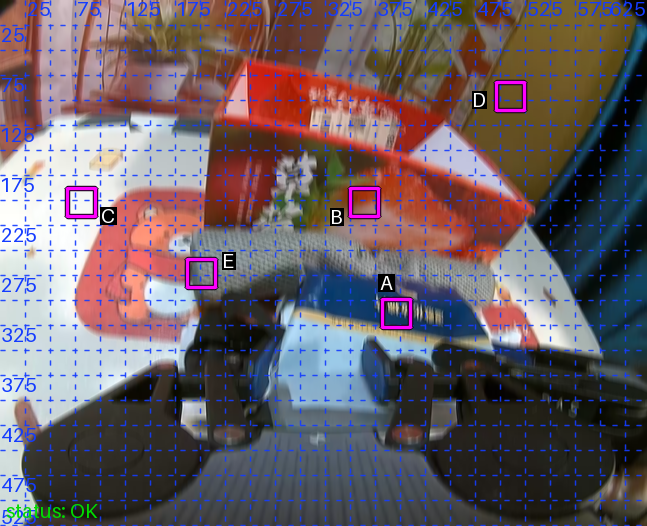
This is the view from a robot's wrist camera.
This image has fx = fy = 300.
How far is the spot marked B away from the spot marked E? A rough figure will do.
about 129 millimeters

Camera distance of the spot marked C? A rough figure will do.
about 245 millimeters

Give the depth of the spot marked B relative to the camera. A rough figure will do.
about 224 millimeters

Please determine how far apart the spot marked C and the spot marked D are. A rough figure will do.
about 863 millimeters

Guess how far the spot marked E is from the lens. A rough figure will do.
about 192 millimeters

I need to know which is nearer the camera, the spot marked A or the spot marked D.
the spot marked A

